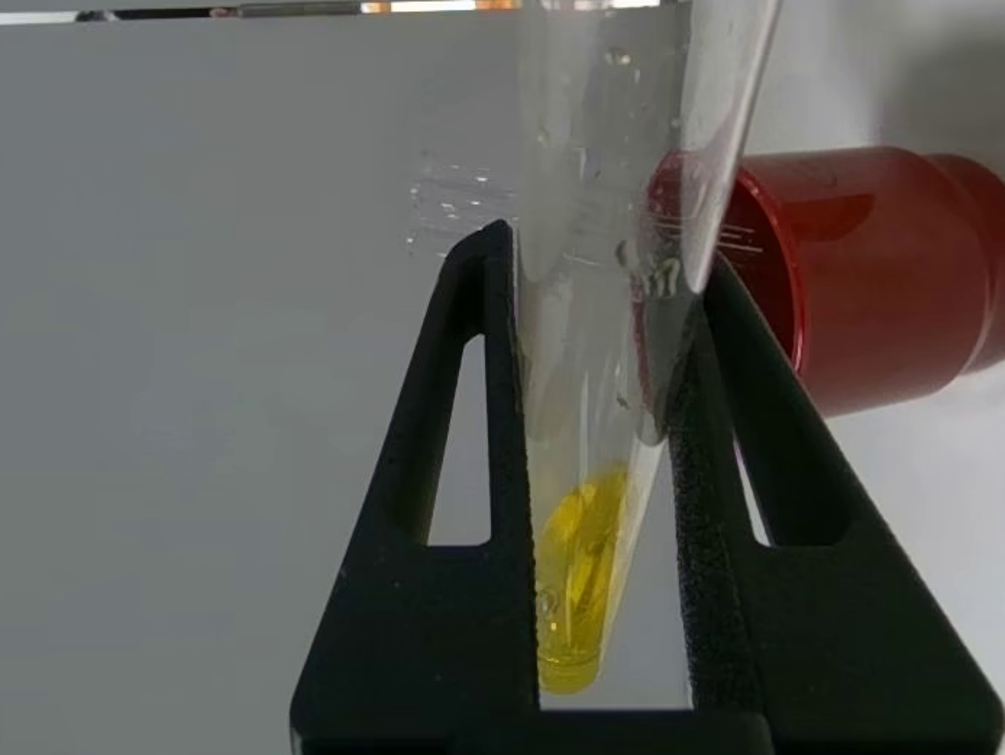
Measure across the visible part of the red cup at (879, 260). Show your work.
Physical span ≈ 7.3 cm
Edge pixels: (872, 148), (890, 402)
Apparent span = √((890 − 872)² + (402 − 148)²) = 255 px
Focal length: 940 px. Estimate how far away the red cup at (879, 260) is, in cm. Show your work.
Distance = focal length × physical span / apparent span = 940 × 7.3 / 255 = 26.9 cm
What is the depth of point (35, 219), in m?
0.336
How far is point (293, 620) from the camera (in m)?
0.412
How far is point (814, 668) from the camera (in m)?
0.069
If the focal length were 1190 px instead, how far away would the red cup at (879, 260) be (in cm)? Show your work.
Distance = focal length × physical span / apparent span = 1190 × 7.3 / 255 = 34.1 cm
